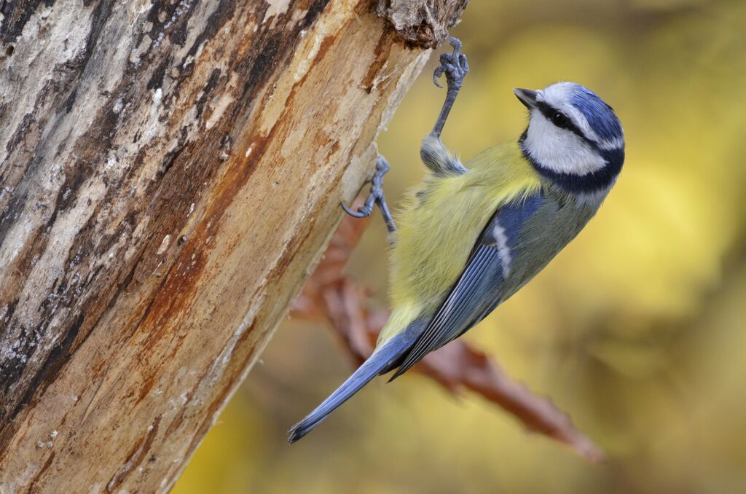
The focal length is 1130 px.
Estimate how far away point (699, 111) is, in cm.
32.2
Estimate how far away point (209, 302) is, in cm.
22.3
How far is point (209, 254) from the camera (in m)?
0.219
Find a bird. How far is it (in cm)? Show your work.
Pixel: (486, 220)
Opposite edges: (294, 441), (593, 95)
Size in the image = sqrt((593 - 294)^2 + (441 - 95)^2) = 457 px
Real size: about 11.0 cm
Depth = focal length * real size / size in the image = 1130 * 11.0 / 457 = 27.2 cm
